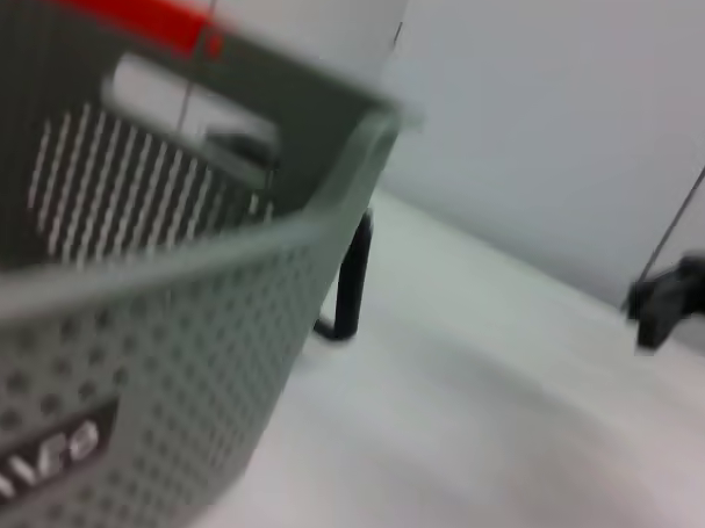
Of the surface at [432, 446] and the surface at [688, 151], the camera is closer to the surface at [432, 446].
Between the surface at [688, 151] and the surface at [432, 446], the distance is 542 millimeters.
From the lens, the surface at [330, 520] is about 333 millimeters away.
